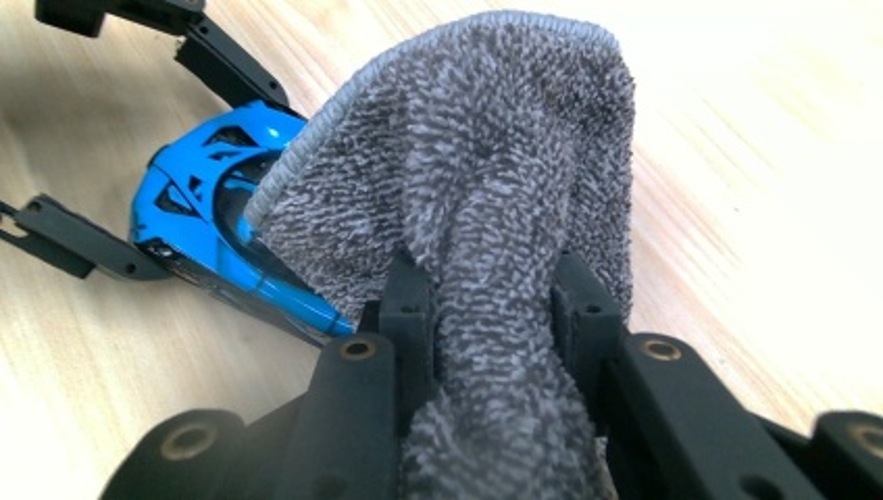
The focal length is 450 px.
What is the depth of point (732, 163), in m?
0.198
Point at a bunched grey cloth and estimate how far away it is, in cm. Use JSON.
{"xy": [490, 157], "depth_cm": 9.0}
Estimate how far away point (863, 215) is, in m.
0.192
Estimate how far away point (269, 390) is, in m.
0.143
